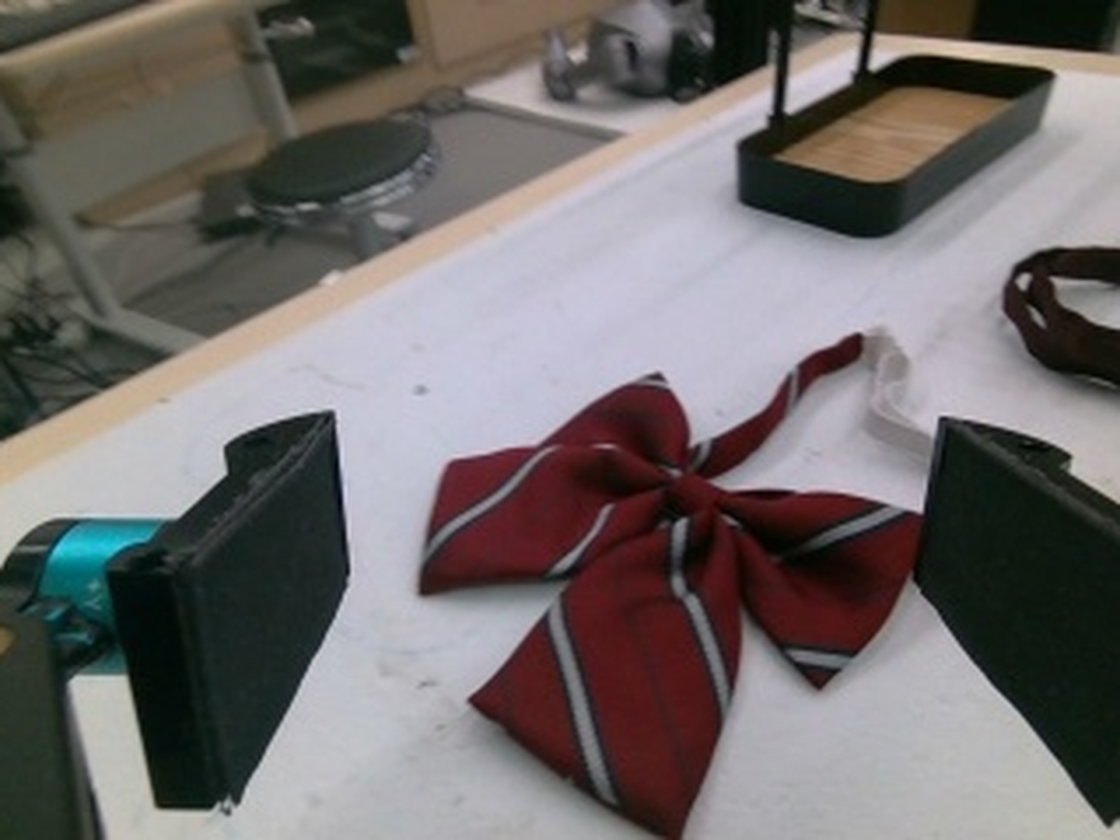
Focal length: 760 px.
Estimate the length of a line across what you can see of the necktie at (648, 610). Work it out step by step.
True size: about 12.3 cm
Edge pixels: (487, 684), (886, 504)
Apparent size = sqrt((886 - 487)^2 + (684 - 504)^2) = 438 px
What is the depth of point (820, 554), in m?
0.219
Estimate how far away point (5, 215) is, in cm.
207.9
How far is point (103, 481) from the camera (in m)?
0.308
